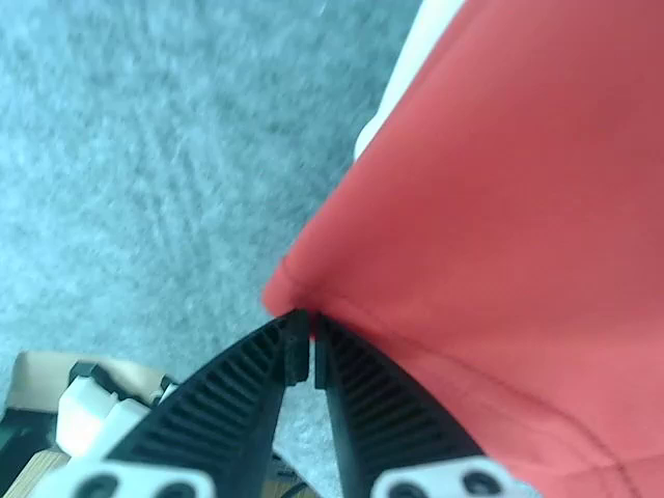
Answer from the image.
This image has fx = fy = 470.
is the surface at column 261, row 111 closer than 0.3 m to the camera
Reply YES or NO.

YES

How far back from the lens is the surface at column 174, row 38, in metres? Roughly is fine. Tell me briefly.

Approximately 0.14 m.

Out of the surface at column 98, row 114 and the surface at column 132, row 412, which one is the farther away? Tell me briefly.

Farther: the surface at column 132, row 412

How far back from the lens is the surface at column 264, row 236, in metres? Roughly is fine. Answer in a sentence.

The depth is 0.18 m.

